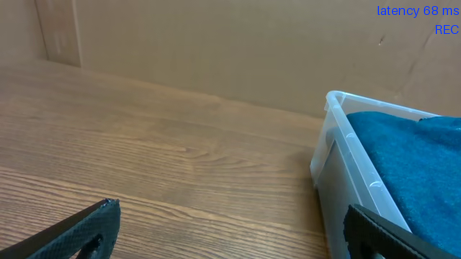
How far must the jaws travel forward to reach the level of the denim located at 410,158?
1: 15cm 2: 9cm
1
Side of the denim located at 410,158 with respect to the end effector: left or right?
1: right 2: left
1
